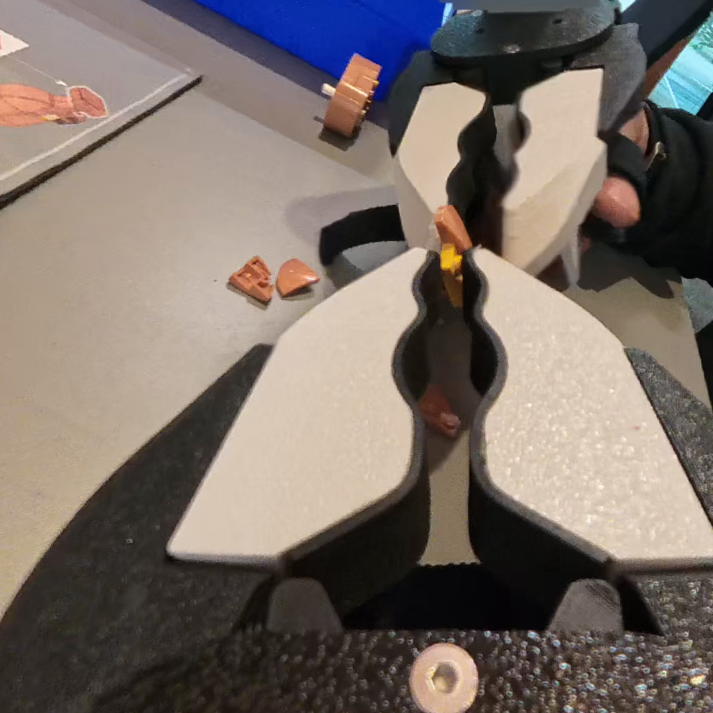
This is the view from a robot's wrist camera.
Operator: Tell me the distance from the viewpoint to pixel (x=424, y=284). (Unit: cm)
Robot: roughly 11.5 cm
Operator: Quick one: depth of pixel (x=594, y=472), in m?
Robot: roughly 0.070 m
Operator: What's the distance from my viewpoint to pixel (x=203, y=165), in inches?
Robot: roughly 10.0 in
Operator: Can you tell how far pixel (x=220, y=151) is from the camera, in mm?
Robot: roughly 265 mm
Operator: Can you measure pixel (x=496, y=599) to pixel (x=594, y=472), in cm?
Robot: roughly 12.1 cm
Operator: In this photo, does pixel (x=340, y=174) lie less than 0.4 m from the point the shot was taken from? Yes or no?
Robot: yes
